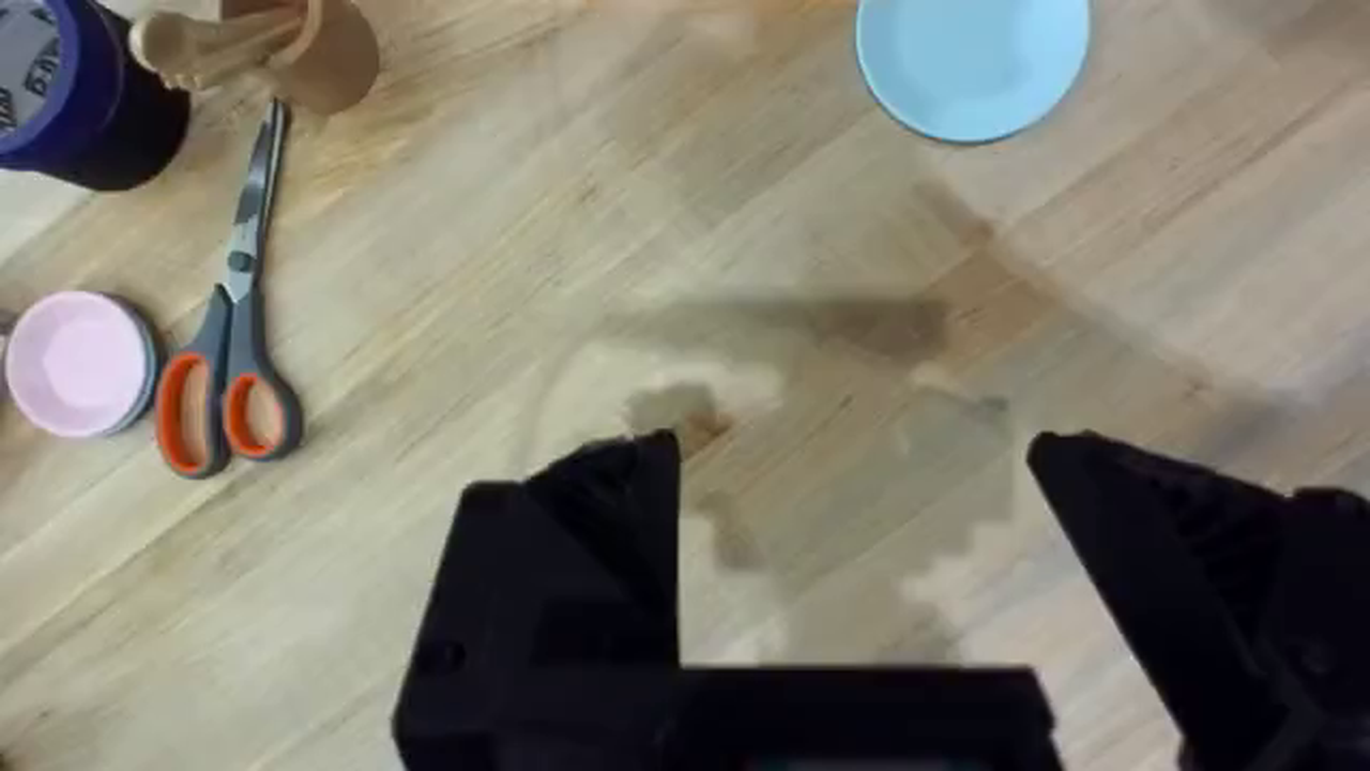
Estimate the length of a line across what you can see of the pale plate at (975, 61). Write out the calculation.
True size ≈ 10.7 cm
Edges: (861, 71), (1079, 71)
Apparent size = 1079 - 861 = 218 px
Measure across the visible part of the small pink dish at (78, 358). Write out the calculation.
True size ≈ 7.9 cm
Edges: (82, 292), (82, 437)
Apparent size = 437 - 292 = 145 px
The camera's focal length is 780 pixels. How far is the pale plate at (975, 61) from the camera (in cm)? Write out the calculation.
Distance = focal length * true size / apparent size = 780 * 10.7 / 218 = 38.3 cm
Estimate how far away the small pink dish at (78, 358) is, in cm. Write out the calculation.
Distance = focal length * true size / apparent size = 780 * 7.9 / 145 = 42.5 cm
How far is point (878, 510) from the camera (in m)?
0.40
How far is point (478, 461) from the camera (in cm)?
42.1
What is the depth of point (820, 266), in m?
0.41
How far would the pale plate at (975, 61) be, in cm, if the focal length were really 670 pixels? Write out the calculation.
Distance = focal length * true size / apparent size = 670 * 10.7 / 218 = 32.9 cm
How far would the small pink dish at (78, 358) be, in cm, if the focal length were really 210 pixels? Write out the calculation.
Distance = focal length * true size / apparent size = 210 * 7.9 / 145 = 11.4 cm
